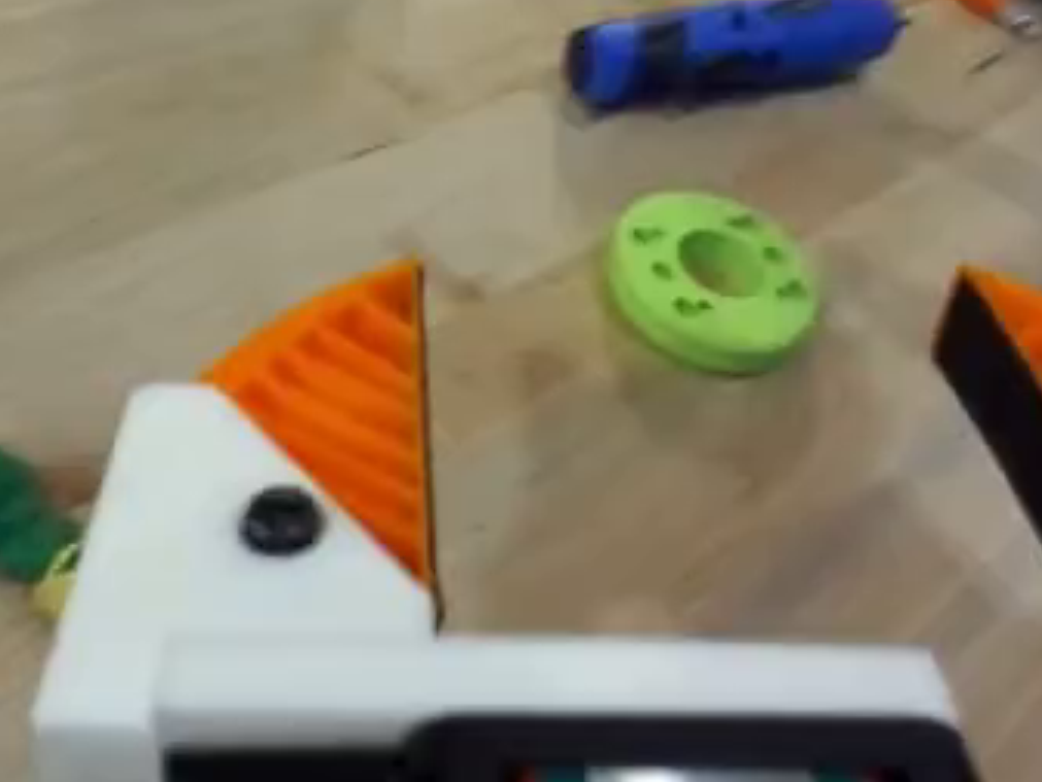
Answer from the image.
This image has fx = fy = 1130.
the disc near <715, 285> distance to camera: 48.9 cm
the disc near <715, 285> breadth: 8.7 cm
